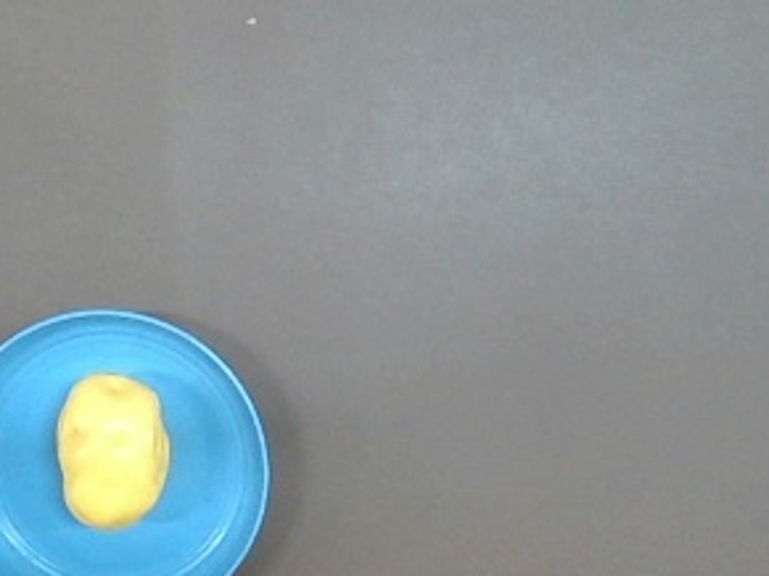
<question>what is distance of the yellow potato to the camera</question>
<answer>Its depth is about 58.6 cm.</answer>
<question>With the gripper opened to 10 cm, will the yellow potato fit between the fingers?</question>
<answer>yep</answer>
